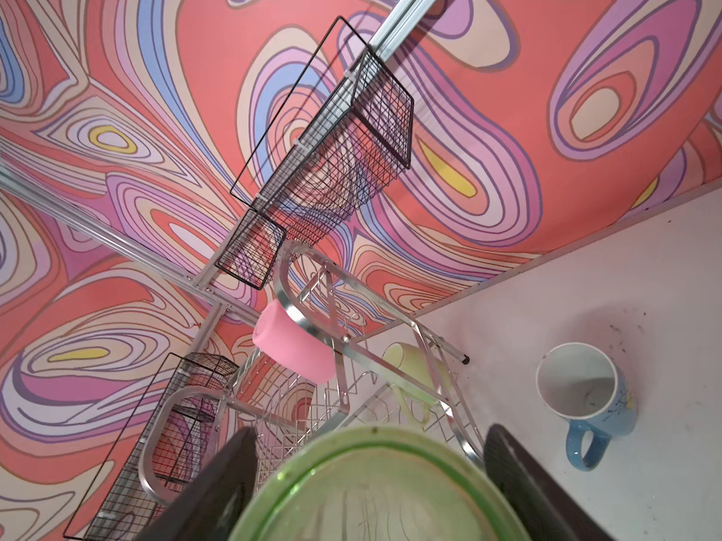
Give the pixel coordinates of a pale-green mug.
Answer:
(412, 371)

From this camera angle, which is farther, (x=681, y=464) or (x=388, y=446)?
(x=681, y=464)

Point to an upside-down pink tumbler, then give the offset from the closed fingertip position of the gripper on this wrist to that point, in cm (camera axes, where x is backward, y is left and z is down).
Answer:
(294, 349), offset (-27.1, 8.0, 3.9)

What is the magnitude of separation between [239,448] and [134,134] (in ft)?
2.400

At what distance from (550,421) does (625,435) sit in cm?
8.4

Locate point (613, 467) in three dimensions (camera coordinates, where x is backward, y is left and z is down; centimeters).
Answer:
(-34.8, -29.6, 21.5)

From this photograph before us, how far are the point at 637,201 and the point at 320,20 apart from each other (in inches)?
21.62

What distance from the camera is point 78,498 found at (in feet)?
2.034

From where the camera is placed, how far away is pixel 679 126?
400 mm

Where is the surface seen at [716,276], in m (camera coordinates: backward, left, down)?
(-0.364, -0.437, 0.007)

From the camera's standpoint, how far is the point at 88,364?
70.4 cm

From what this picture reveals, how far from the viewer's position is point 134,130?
1.966ft

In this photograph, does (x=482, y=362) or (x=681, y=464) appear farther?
(x=482, y=362)

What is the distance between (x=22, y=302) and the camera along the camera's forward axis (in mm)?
672

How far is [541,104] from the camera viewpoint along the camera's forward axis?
1.382ft

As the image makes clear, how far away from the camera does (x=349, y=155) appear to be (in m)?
0.543

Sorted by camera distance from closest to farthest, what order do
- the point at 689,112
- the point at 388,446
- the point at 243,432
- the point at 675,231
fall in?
1. the point at 388,446
2. the point at 243,432
3. the point at 689,112
4. the point at 675,231

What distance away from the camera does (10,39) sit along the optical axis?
51.8cm

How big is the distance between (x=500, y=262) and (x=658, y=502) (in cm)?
40.3
